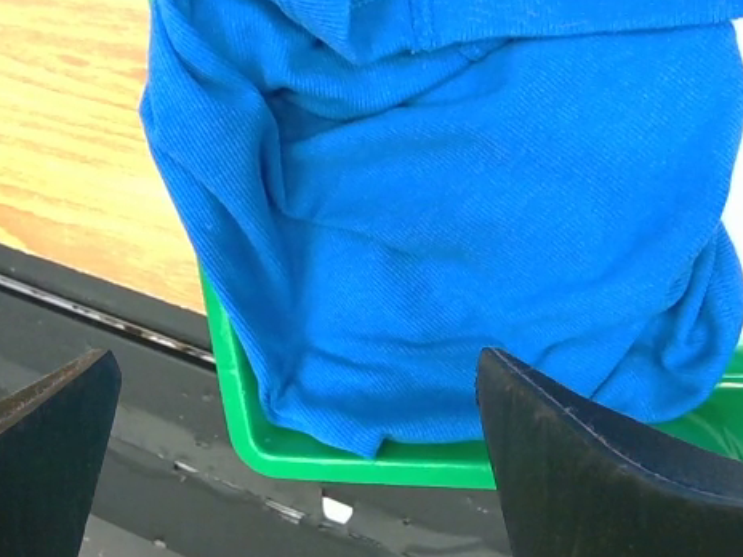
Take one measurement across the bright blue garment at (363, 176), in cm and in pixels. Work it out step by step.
Physical size: about 19.2 cm
Edges: (162, 176), (730, 176)
Size in pixels = 730 - 162 = 568 px
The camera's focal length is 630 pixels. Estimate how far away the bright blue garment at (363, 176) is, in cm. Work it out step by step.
Depth = focal length * physical size / size in pixels = 630 * 19.2 / 568 = 21.3 cm
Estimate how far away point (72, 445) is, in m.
0.122
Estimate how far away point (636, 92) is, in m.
0.200
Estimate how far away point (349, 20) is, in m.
0.195
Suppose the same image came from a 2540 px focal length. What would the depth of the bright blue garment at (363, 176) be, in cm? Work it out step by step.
Depth = focal length * physical size / size in pixels = 2540 * 19.2 / 568 = 85.9 cm
